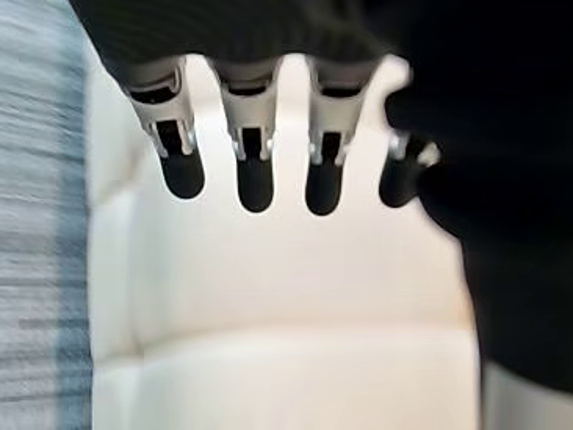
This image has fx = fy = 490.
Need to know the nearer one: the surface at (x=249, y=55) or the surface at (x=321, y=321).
The surface at (x=249, y=55), it seems.
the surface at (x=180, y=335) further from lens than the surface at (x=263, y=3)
Yes.
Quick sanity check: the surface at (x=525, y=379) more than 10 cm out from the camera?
No.
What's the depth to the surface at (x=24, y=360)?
60.4 cm from the camera.
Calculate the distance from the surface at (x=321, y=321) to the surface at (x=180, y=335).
Roughly 10.6 cm.
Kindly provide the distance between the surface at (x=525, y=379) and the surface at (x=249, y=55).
About 7.0 cm.
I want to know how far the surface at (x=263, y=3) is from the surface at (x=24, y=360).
64.5 cm or so.
